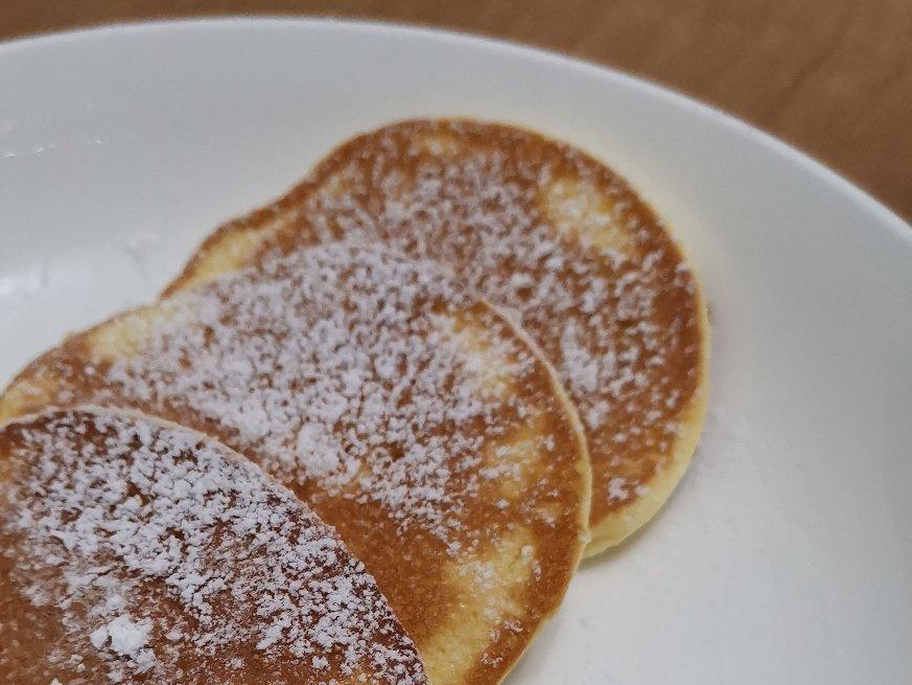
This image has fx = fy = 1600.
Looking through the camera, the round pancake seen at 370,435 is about 24 cm away.
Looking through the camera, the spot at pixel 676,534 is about 25 cm away.
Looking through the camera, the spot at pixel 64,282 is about 28 cm away.
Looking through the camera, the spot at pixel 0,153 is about 28 cm away.
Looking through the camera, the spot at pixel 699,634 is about 24 cm away.
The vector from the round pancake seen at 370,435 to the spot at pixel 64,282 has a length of 7 cm.
